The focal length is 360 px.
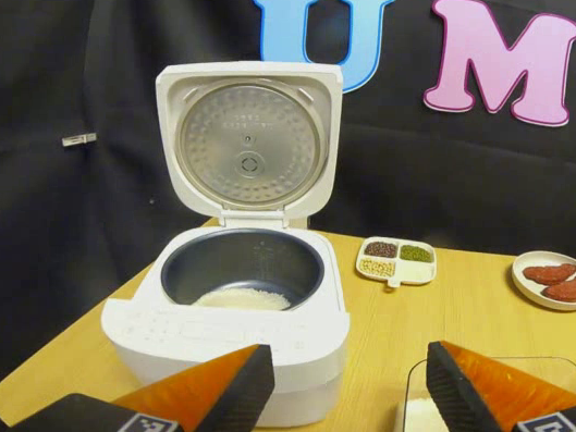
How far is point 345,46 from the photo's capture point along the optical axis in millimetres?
676

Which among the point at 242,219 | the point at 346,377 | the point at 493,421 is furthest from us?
the point at 242,219

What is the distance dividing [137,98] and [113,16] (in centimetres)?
29.2

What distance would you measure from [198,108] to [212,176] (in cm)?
11.5

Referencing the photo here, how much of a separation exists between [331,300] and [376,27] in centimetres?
64.3

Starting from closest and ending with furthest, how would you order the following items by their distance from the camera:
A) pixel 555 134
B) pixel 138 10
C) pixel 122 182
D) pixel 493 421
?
1. pixel 493 421
2. pixel 555 134
3. pixel 138 10
4. pixel 122 182

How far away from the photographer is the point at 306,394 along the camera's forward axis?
27.8 cm

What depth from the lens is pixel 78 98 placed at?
0.790 metres

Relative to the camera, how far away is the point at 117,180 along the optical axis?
0.932 m

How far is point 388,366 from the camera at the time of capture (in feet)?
1.410

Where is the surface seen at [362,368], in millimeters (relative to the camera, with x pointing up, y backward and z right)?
(-240, -430, 93)

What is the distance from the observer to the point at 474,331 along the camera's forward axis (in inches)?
18.55

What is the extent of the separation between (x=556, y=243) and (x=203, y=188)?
2.717ft

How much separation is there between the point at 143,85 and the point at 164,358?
0.835 metres

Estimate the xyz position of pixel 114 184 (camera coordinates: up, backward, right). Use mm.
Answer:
(94, -934, -514)

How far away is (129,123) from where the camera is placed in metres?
0.868

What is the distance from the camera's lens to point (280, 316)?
0.289 meters

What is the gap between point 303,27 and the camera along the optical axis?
684 mm

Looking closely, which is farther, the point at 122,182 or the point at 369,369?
the point at 122,182

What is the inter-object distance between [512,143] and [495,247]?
0.300 m

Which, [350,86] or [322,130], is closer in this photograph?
[322,130]

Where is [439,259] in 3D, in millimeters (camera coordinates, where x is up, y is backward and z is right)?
(-110, -684, 317)

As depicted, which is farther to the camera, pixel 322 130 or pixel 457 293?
pixel 457 293
